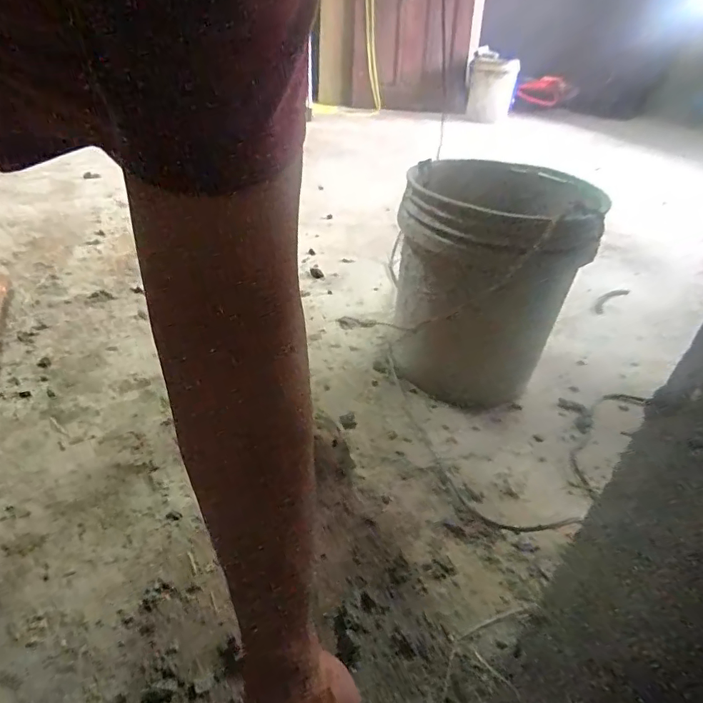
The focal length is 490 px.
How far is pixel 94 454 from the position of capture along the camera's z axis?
2.122ft

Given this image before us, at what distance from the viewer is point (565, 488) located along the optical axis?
2.252ft

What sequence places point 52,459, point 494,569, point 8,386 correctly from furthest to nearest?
point 8,386, point 52,459, point 494,569

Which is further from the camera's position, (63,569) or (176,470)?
(176,470)

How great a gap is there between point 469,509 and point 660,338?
67.1 centimetres

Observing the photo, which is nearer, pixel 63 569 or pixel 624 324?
pixel 63 569

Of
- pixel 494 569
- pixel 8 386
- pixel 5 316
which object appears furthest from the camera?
pixel 5 316

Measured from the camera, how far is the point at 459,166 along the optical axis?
889 millimetres

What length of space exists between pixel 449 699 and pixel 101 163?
6.261ft

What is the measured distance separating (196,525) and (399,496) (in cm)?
25.7

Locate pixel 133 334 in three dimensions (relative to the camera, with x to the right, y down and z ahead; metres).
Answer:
(-0.413, -0.031, 0.908)

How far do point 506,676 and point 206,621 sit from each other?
292 mm

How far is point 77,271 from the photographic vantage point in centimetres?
110.5

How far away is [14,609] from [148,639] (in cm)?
14.3

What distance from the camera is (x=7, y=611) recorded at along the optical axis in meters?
0.467

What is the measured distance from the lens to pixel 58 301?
983mm

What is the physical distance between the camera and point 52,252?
3.853 ft

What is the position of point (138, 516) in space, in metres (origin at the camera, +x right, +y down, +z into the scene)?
(-0.257, 0.199, 0.572)

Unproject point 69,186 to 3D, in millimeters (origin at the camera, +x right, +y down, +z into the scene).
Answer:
(-989, -575, 1677)

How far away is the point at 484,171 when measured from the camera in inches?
34.75

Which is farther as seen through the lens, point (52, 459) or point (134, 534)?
point (52, 459)

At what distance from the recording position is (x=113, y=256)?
3.928 ft

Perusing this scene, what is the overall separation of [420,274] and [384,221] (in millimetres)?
951
